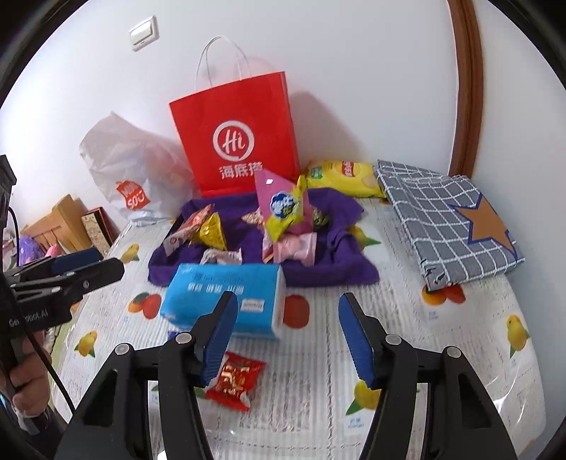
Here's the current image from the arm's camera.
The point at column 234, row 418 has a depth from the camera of 0.180 m.
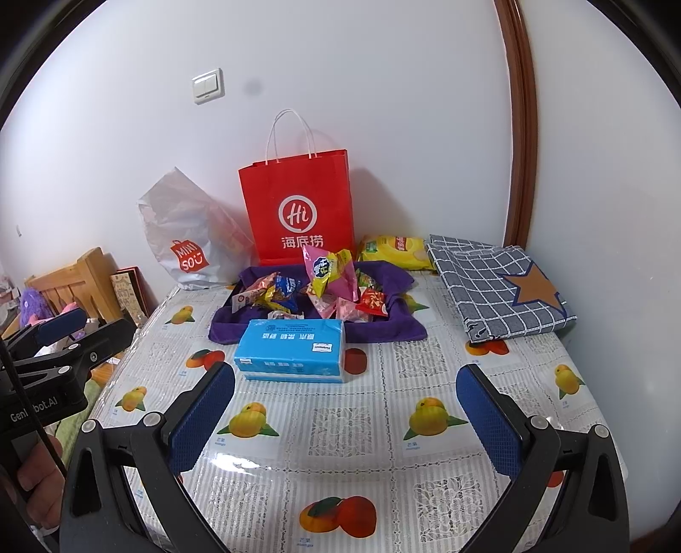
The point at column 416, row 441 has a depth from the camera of 0.274 m.
